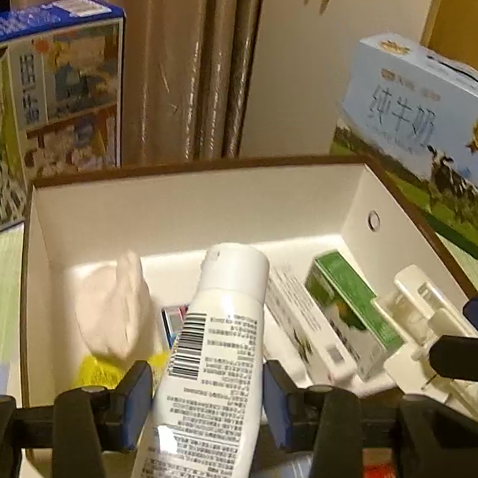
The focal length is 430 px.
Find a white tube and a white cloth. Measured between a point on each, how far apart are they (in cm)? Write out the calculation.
White tube: pixel (202, 424), depth ≈ 13.3 cm
White cloth: pixel (112, 299), depth ≈ 32.7 cm
Difference across the image ≈ 7.7 cm
Depth difference = 32.7 - 13.3 = 19.4 cm
Total distance = √(difference across the image² + depth difference²) = √(7.7² + 19.4²) = 20.9 cm
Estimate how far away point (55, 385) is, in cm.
32.5
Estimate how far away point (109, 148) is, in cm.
48.9
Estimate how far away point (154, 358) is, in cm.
34.4
